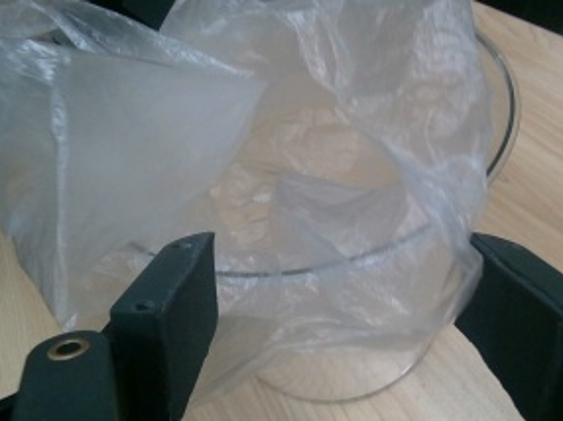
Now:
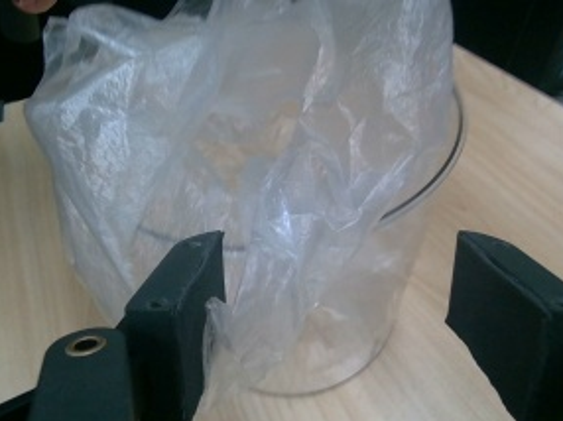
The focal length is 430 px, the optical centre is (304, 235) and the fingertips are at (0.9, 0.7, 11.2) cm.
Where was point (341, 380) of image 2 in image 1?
[395, 379]
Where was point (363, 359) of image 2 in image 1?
[415, 354]
